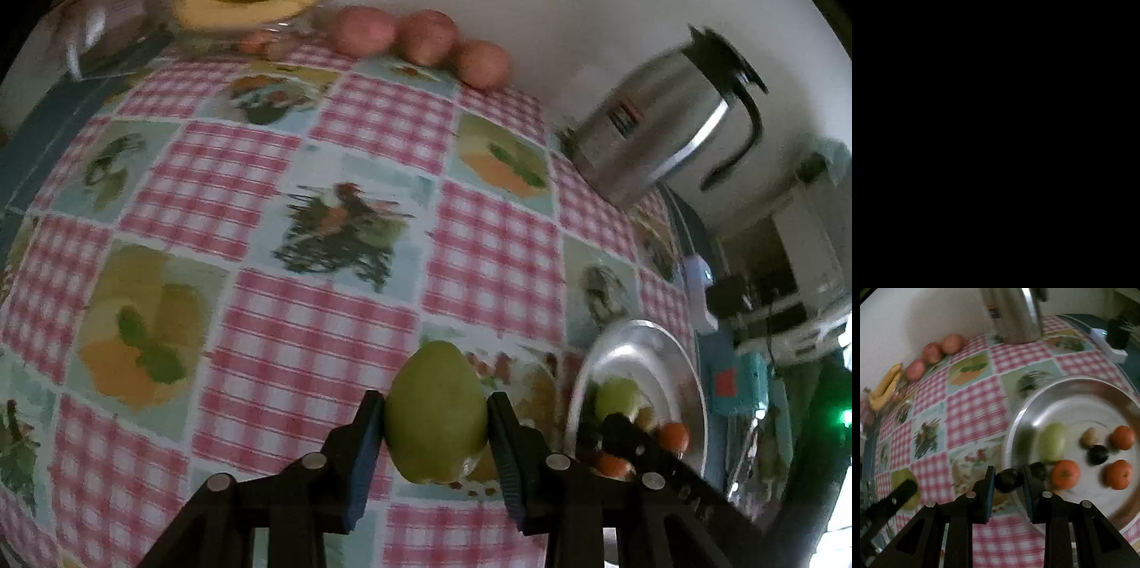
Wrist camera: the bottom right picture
[request] What distance is the spot at pixel (1074, 461) from the camera at? No need to be exact. Write numbers in words.
[reply] fifteen centimetres
[request] Please report the distance between the lens and the tabletop at (973, 409). No need to be exact. Write numbers in words.
[reply] twenty-four centimetres
[request] How long would a straight line from the small dark round fruit at (1007, 480) to the green pear-shaped fruit at (1051, 442) be? No need to be exact. Write numbers in words.
[reply] seven centimetres
[request] closest to cam between the small dark round fruit at (1007, 480) and the green pear-shaped fruit at (1051, 442)?
[reply] the small dark round fruit
[request] From where this photo was taken, how far away is the spot at pixel (1116, 390)? No need to be exact. Write numbers in words.
[reply] fourteen centimetres
[request] the camera and the spot at pixel (1010, 528) less than 8.2 centimetres apart?
[reply] no
[request] Let me know the depth of the spot at pixel (1059, 363). No need to be exact. Write numbers in words.
[reply] twenty-two centimetres
[request] Distance of the spot at pixel (1043, 424) relative to the spot at pixel (1059, 363)? No need to be exact. Write numbers in words.
[reply] fourteen centimetres
